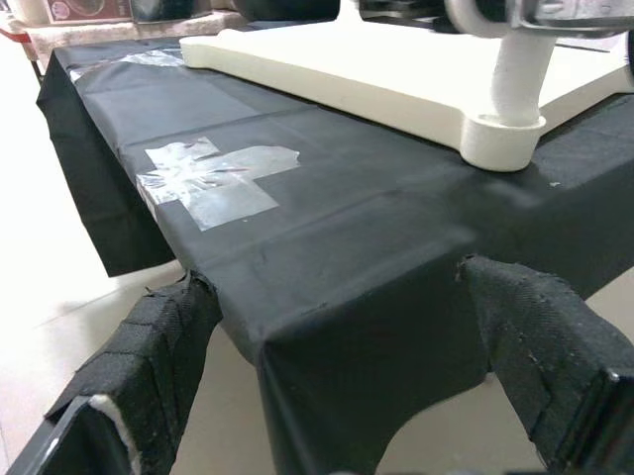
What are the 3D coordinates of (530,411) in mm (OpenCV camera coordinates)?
(39, 33, 75)

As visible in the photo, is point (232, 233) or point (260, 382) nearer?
point (260, 382)

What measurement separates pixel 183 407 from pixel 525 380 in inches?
2.70

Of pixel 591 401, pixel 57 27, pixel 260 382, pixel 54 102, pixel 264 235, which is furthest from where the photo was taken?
pixel 57 27

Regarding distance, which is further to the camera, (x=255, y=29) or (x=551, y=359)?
(x=255, y=29)

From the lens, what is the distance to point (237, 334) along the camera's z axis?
19.4cm

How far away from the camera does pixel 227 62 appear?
0.567 meters

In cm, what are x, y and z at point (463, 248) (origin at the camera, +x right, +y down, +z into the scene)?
(8.3, 0.8, 23.8)

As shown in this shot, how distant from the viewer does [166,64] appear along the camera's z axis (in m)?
0.631

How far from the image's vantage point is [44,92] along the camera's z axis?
0.765 metres

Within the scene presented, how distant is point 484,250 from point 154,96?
0.440m

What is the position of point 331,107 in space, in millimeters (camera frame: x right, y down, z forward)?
(9, -145, 449)

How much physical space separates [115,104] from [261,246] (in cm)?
35.5

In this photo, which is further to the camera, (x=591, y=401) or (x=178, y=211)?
(x=178, y=211)

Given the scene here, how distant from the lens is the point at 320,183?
11.93 inches

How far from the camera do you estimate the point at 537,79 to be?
0.922 ft

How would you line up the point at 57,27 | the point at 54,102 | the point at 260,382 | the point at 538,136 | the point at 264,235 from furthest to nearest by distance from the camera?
the point at 57,27
the point at 54,102
the point at 538,136
the point at 264,235
the point at 260,382

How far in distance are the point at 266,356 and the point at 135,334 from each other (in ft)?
0.379

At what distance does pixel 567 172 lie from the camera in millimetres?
312

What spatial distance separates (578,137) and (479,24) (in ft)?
0.737

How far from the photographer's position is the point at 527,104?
0.950 ft

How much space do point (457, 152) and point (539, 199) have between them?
8.9 cm

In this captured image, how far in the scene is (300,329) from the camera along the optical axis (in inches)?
7.46
